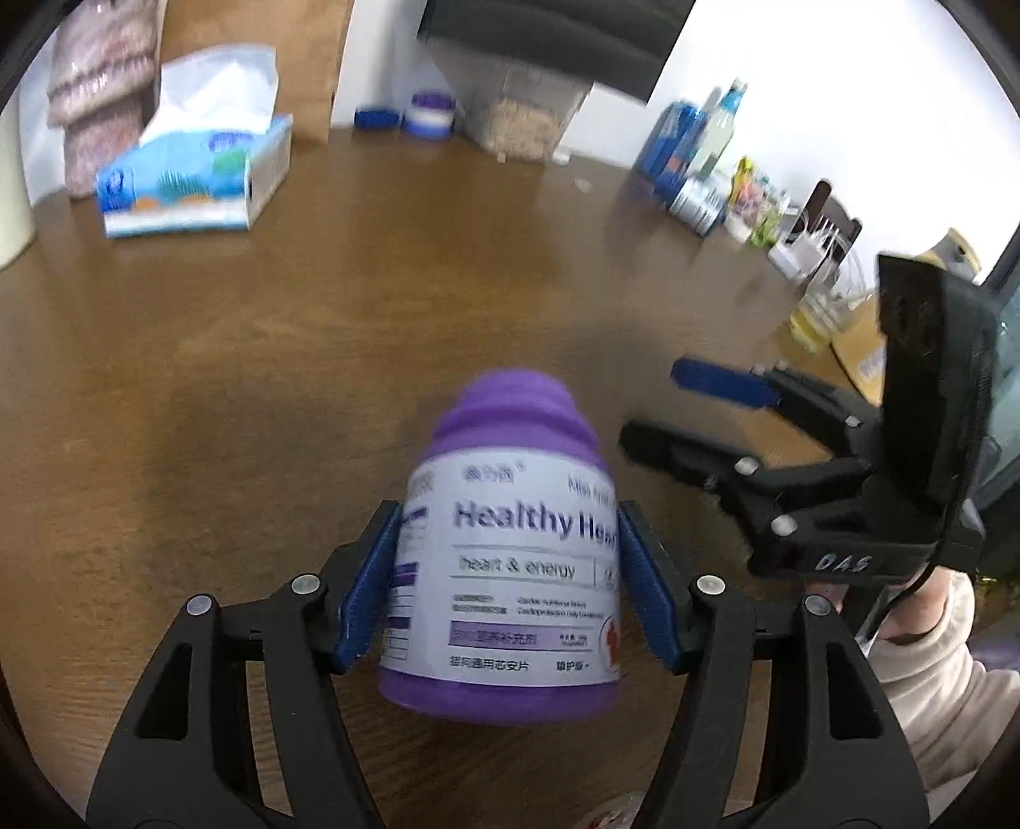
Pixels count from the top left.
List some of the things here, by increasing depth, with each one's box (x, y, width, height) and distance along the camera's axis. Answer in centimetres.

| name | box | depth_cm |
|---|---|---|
| clear plastic container | [789, 257, 86, 96] | 33.6 |
| blue lid | [354, 107, 47, 23] | 33.9 |
| clear plastic container | [428, 38, 164, 124] | 34.0 |
| blue can | [654, 110, 54, 95] | 43.0 |
| blue can | [639, 101, 64, 80] | 47.2 |
| clear glass bottle | [687, 78, 60, 102] | 47.8 |

